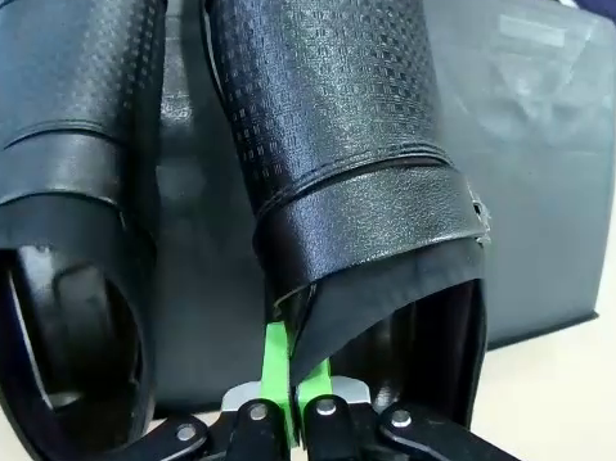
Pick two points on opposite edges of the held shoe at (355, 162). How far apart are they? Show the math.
Physical size ≈ 5.6 cm
Opposite edges: (248, 189), (441, 141)
Size in pixels = √((441 - 248)² + (189 - 141)²) = 199 px
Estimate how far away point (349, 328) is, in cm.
11.4
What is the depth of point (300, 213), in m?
0.117
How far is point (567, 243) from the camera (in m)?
0.315
